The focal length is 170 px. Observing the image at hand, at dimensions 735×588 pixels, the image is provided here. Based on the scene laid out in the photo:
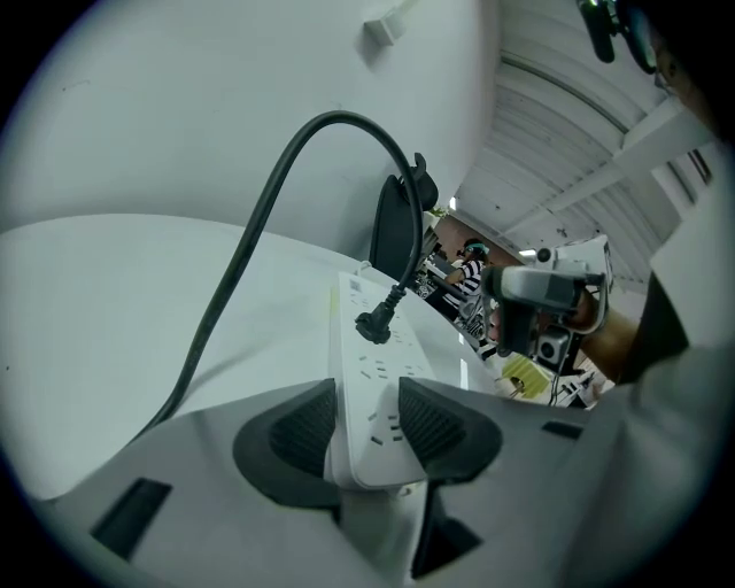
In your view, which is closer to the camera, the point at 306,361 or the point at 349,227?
the point at 306,361

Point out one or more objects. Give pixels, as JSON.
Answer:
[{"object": "strip", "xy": [373, 346]}]

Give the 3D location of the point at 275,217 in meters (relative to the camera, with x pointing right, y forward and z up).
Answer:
(-0.242, 0.391, 0.196)

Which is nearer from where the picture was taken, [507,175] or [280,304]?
[280,304]

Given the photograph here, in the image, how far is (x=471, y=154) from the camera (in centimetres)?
141.3

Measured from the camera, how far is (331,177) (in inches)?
17.60

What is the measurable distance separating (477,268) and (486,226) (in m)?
4.095

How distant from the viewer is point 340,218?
0.597 metres

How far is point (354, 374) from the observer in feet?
0.374

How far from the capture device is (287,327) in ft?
0.509

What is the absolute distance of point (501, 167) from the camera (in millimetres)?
1997

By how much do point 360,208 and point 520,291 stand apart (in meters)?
0.664

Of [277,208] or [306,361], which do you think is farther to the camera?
[277,208]

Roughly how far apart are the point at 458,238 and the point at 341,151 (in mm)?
4871

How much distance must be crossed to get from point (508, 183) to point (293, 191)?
3.618 meters

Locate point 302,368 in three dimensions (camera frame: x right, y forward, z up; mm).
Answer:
(-56, 134, -62)

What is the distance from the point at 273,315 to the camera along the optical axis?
6.19 inches

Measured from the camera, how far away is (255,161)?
26.4cm
